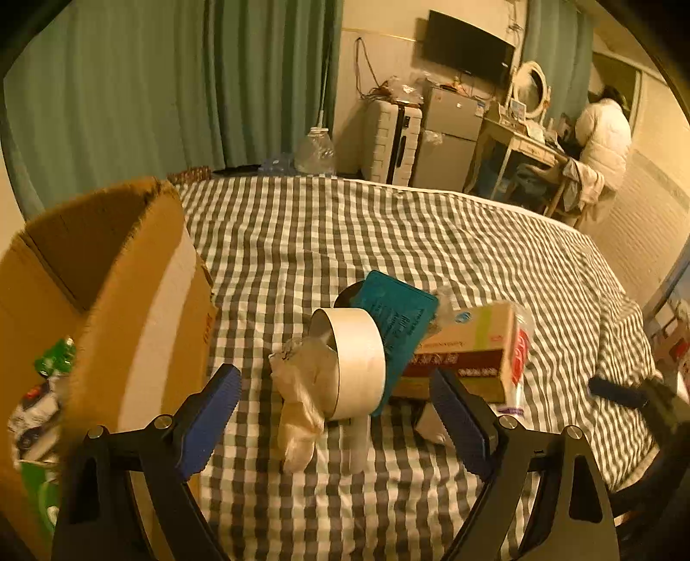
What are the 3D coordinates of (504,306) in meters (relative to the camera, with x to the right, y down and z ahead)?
(0.125, 0.008, 0.167)

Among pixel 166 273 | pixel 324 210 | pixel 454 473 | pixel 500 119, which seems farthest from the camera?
pixel 500 119

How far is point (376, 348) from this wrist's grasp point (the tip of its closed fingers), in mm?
36

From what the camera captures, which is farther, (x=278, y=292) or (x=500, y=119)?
(x=500, y=119)

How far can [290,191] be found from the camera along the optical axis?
35.9cm

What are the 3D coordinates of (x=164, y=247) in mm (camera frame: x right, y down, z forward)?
(-98, -28, 130)

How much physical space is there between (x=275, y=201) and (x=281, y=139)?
1747 mm

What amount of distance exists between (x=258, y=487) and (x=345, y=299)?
0.553 feet

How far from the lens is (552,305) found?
288 mm

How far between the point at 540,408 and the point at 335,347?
0.23 m

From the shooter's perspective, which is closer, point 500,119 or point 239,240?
point 239,240

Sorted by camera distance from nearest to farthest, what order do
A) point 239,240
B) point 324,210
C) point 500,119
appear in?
point 239,240 → point 324,210 → point 500,119

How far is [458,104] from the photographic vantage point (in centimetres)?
116.1

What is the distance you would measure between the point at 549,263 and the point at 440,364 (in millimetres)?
365

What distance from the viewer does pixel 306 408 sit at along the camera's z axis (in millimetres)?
157

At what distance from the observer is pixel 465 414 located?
73 mm

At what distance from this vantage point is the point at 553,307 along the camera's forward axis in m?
0.29

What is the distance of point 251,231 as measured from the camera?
1.034ft

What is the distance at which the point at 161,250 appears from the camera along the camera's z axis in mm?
126

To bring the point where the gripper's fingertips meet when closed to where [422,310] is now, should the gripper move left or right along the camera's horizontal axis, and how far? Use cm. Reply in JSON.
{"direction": "right", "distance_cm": 5.8}

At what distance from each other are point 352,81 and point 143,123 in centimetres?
133.1

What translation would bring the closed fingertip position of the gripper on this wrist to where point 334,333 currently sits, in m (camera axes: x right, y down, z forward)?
(0.000, -0.013, 0.024)

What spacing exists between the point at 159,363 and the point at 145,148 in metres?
1.25

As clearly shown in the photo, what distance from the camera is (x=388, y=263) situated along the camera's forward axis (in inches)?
11.83

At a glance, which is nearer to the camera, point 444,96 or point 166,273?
point 166,273

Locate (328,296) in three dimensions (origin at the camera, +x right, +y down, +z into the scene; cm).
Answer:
(-0.6, 0.0, 27.1)

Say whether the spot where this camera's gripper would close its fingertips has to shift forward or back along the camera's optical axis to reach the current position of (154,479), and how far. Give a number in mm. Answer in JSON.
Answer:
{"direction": "back", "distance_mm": 88}
